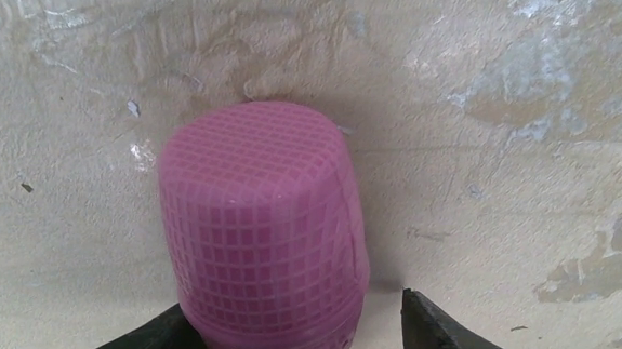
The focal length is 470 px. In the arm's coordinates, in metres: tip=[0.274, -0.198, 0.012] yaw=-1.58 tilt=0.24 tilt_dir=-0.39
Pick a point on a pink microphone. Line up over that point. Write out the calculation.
Pink microphone: pixel (262, 213)
Where the gripper would land: (309, 296)
Gap right in the picture: about -0.011 m
Gap up in the picture: about 0.055 m
Picture right, in the arm's axes = (cos(yaw), sin(yaw)) = (cos(-1.58), sin(-1.58)) = (-0.009, -1.000)
Picture up, in the arm's axes = (-sin(yaw), cos(yaw)) = (1.000, -0.009)
Move = gap right * picture right + gap up * picture up = -0.011 * (-0.009, -1.000) + 0.055 * (1.000, -0.009) = (0.055, 0.011) m
Goal = tip + move = (0.274, -0.198) + (0.055, 0.011) = (0.329, -0.187) m
Distance to move = sqrt(0.055^2 + 0.011^2) = 0.056 m
Lined up already (within 0.02 m)? 0.056 >= 0.02, so no
